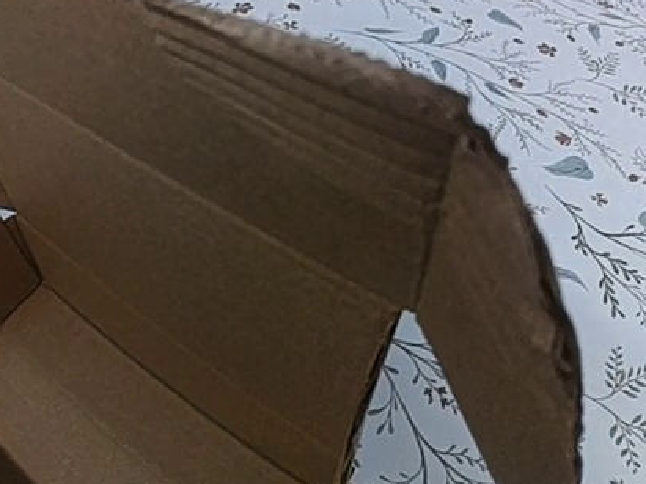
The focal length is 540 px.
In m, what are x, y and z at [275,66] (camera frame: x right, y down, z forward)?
(-0.005, -0.020, 0.060)

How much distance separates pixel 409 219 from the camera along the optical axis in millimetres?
67

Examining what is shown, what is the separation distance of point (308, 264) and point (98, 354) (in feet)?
0.556

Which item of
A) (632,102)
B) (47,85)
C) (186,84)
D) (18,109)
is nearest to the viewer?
(186,84)

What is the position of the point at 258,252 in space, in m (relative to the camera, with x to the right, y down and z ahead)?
(-0.012, 0.002, 0.097)

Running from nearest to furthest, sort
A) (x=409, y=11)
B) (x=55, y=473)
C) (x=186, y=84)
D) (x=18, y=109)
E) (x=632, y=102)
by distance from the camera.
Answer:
(x=186, y=84) → (x=18, y=109) → (x=55, y=473) → (x=632, y=102) → (x=409, y=11)

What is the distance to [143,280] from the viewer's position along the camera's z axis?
14.6cm

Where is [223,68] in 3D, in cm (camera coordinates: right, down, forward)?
(-1.3, -2.2, 6.5)

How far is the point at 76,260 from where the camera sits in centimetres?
17.9

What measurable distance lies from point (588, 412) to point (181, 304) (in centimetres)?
18.8

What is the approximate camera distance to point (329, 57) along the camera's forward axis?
5.7 centimetres

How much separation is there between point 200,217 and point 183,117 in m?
0.026

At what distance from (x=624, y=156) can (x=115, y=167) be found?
1.040ft

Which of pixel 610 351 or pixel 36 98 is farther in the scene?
pixel 610 351

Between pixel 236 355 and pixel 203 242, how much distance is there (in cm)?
4.6

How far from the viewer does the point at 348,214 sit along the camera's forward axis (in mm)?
74

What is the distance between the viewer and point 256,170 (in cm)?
7.9

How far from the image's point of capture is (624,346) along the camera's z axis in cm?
23.6

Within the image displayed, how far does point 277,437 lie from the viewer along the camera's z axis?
0.568ft

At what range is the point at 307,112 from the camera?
63 millimetres

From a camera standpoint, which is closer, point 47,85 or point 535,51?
point 47,85

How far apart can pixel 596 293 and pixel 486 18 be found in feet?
0.804
